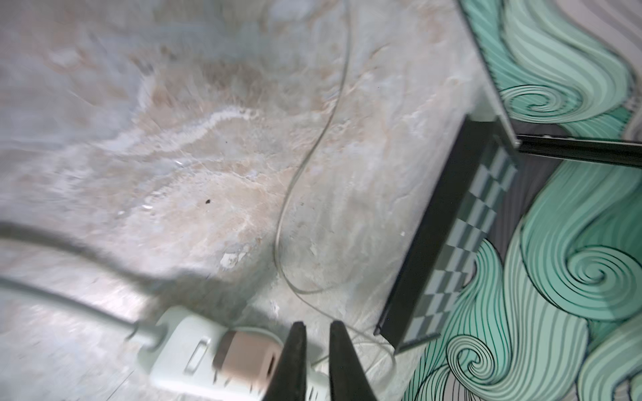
Would the hand remain short of the white power strip at (177, 365) following a 30 mm forward move along its axis? Write 1 for yes and 0 for no. 0
Compared with the jaws, is the white power strip at (177, 365) on the left or the right? Tell me briefly. From what I can see, left.
wrist cam: the white power strip at (177, 365) above or below the jaws' center line, how far
In mm, please. No need to be exact. Tell me briefly. Should be 58 mm down.
